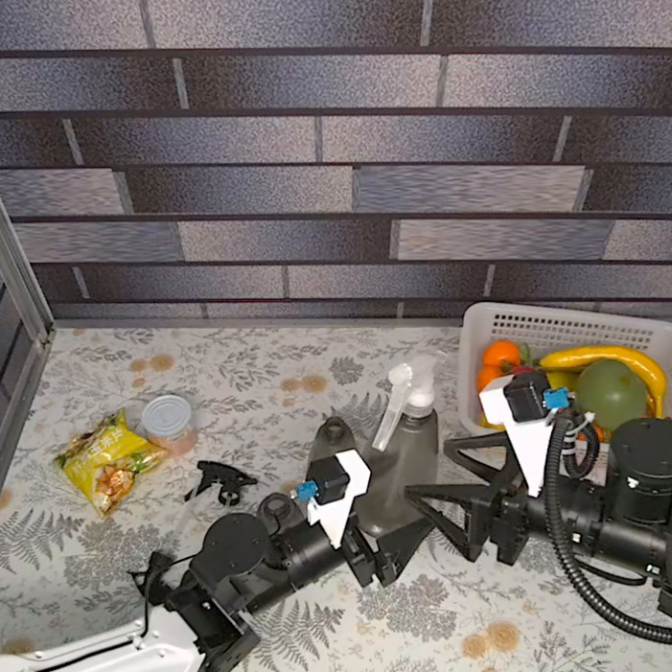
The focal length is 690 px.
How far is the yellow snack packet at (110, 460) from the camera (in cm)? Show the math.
Real size ≈ 11.1 cm
Opposite edges: (80, 486), (139, 433)
Size in the image = sqrt((139 - 80)^2 + (486 - 433)^2) = 79 px
Distance from the camera = focal length * real size / size in the image = 690 * 11.1 / 79 = 96.9 cm
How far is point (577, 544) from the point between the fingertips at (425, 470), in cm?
14.5
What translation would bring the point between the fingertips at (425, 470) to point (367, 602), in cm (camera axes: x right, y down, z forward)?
-4.0, 21.0, 29.5
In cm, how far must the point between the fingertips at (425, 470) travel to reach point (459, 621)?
37.1
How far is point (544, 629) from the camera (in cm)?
88.9
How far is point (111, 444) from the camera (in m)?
1.02
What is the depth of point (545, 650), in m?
0.88
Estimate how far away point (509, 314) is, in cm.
111.7
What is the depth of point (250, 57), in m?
0.92
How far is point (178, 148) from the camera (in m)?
1.02
